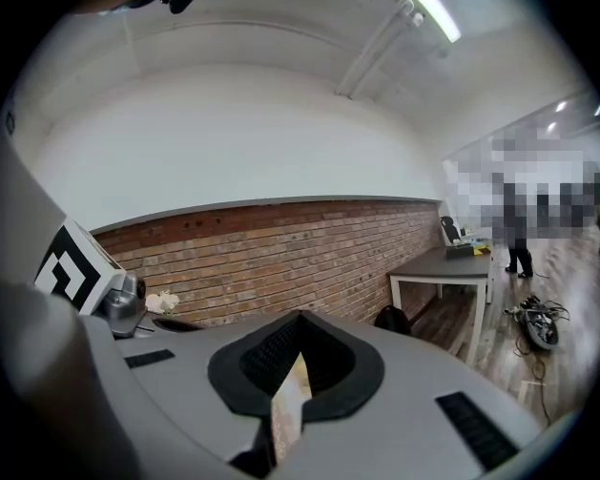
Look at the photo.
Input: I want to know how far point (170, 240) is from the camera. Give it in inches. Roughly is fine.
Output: approximately 27 inches
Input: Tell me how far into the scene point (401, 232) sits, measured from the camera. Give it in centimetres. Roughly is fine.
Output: approximately 136 centimetres
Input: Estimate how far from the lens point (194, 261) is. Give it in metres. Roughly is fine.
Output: approximately 0.72 metres
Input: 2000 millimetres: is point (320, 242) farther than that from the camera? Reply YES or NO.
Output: NO
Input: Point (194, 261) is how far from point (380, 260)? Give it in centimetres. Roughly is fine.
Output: approximately 141 centimetres
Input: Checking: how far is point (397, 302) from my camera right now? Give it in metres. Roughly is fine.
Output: approximately 1.13 metres
